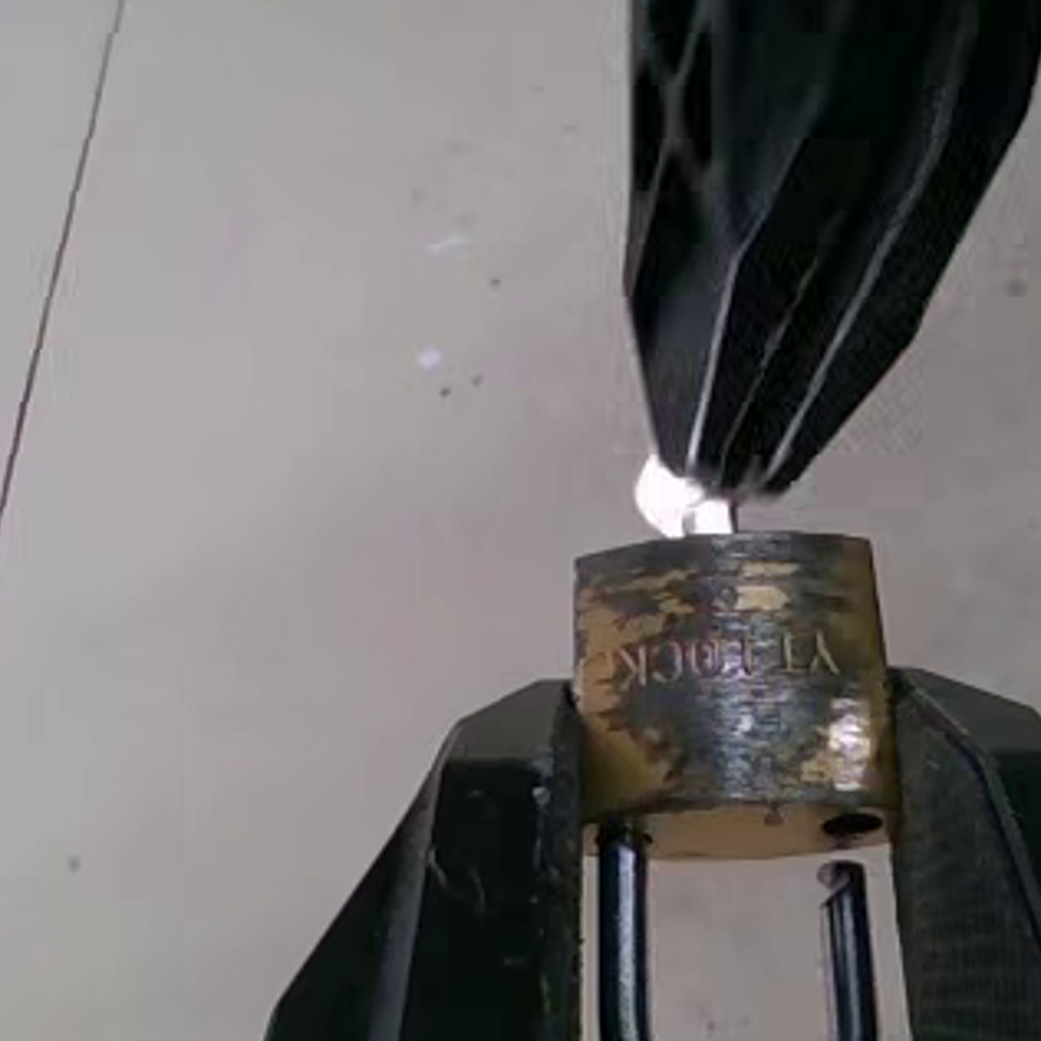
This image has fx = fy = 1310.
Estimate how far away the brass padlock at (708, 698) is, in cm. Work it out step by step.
Real span ≈ 2.2 cm
Edges: (576, 710), (885, 683)
Span in pixels = sqrt((885 - 576)^2 + (710 - 683)^2) = 310 px
Depth = focal length * real span / span in pixels = 1310 * 2.2 / 310 = 9.3 cm
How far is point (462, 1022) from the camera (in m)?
0.06
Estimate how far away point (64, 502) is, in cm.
26.5
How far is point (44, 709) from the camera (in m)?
0.23
